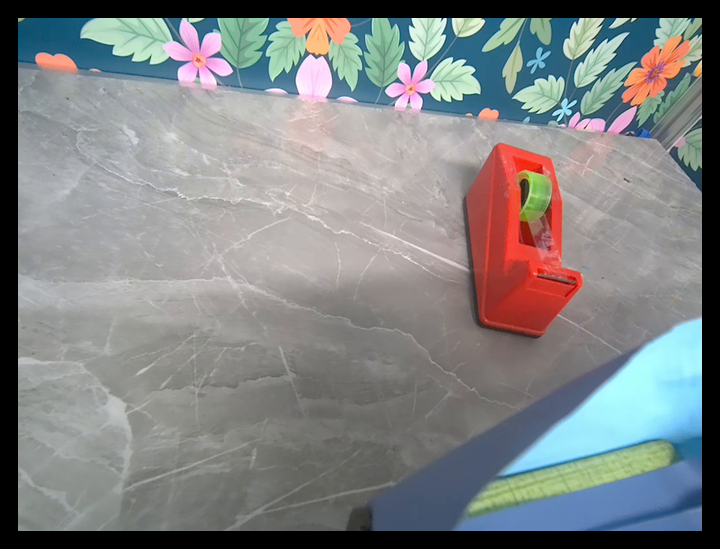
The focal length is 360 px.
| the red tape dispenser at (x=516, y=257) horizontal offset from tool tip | Right by 11.8cm |
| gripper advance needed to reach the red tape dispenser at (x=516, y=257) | 21.6cm |
